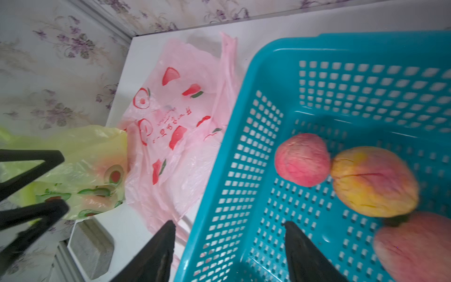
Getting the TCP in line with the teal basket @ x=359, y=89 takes 5.4 inches right and 2.3 inches up.
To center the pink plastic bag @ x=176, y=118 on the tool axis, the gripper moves 4.8 inches left and 1.4 inches down.
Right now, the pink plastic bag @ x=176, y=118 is 12.5 inches from the gripper tips.
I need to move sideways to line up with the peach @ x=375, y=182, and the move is 5.3 inches right.
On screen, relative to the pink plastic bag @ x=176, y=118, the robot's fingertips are lower.
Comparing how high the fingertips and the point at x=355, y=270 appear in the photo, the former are higher.
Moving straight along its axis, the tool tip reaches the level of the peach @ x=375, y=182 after 2.1 inches.
